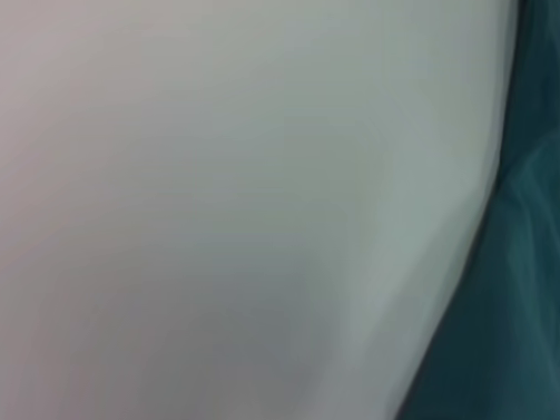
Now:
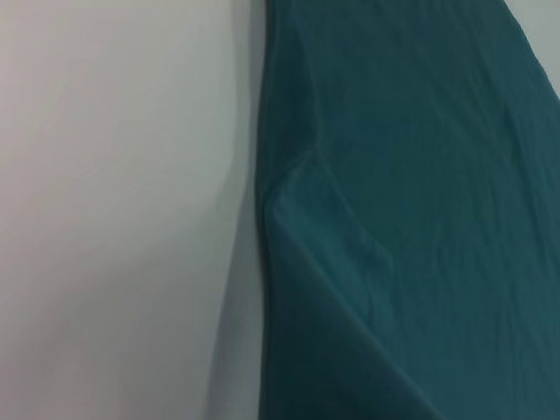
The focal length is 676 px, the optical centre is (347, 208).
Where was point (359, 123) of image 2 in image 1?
out of view
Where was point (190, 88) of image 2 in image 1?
[477, 62]
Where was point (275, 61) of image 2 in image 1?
[527, 59]
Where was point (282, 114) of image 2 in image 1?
[530, 101]
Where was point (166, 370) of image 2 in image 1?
[454, 264]
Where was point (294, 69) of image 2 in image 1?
[540, 69]
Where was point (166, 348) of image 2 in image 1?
[454, 248]
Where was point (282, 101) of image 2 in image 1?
[531, 91]
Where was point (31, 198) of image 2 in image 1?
[400, 107]
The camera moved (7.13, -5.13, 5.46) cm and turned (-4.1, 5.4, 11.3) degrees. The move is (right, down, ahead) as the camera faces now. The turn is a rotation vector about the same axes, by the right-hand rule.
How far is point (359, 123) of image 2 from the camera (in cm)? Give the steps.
Same point in image 1: out of view, so can't triangulate
Depth by eye ≈ 35.5 cm
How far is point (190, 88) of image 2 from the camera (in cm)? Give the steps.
Same point in image 1: (477, 62)
Lens distortion: small
Without the rotation = (477, 62) rotated by (4.1, -5.4, -11.3) degrees = (378, -4)
Disparity in x = 378 − 190 = 188 px
Pixels from centre = 378 − 347 = 31 px
Depth = (focal length × move right − pixels from centre × move ahead) / disparity = (676 × 7.13 − 31 × 5.46) / 188 = (4819.88 − 169.26) / 188 = 4650.62 / 188 = 24.7 cm
